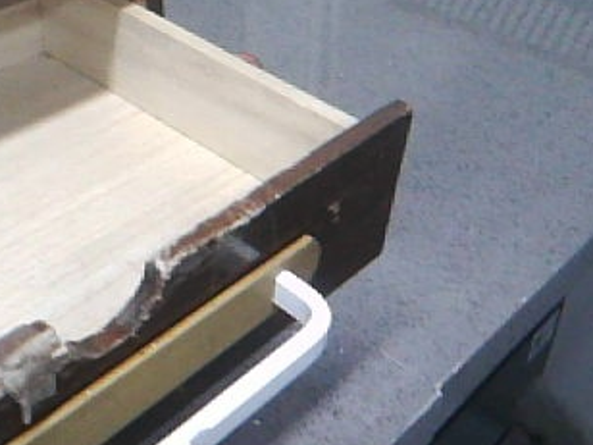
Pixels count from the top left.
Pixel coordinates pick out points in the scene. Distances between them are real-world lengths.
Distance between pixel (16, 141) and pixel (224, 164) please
4.0 inches
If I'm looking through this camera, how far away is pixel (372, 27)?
33.3 inches
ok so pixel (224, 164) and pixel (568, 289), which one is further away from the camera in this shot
Pixel (568, 289)
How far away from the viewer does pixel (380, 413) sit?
19.3 inches
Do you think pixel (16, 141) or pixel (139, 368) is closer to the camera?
Pixel (139, 368)
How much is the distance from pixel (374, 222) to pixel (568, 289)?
10.3 inches
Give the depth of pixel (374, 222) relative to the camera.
15.7 inches
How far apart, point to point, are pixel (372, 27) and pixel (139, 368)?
23.6 inches
